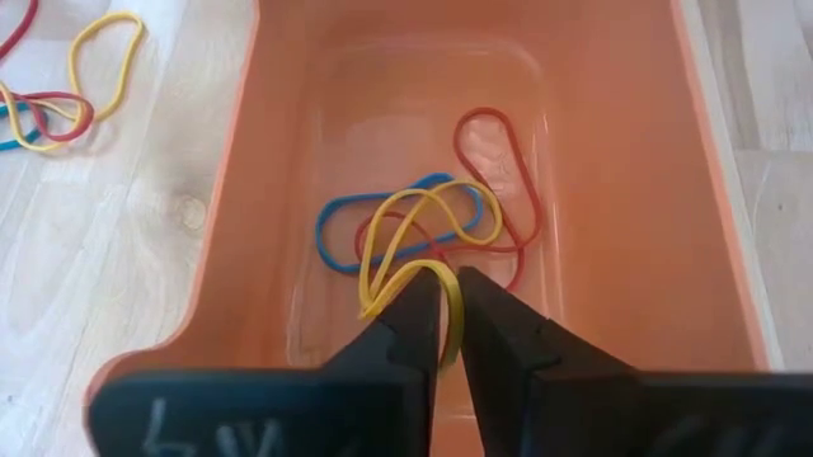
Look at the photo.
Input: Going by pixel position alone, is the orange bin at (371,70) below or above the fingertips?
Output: Above
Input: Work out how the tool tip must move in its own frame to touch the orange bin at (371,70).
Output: Left 2.9 cm / up 5.7 cm / forward 12.8 cm
